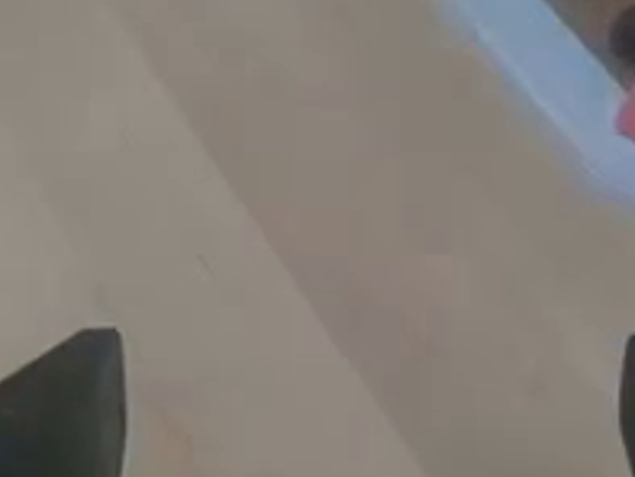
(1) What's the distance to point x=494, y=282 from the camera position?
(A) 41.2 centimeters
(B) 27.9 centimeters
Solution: (B)
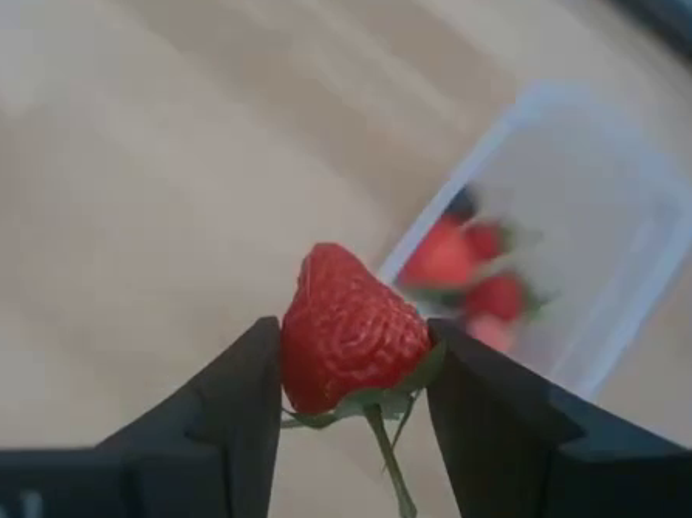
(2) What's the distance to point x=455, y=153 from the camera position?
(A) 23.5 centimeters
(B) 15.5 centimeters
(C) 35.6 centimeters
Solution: (C)
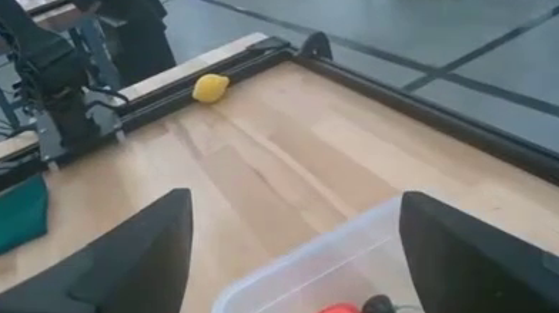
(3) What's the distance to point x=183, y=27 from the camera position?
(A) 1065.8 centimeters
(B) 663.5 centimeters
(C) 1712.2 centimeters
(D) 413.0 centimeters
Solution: (D)
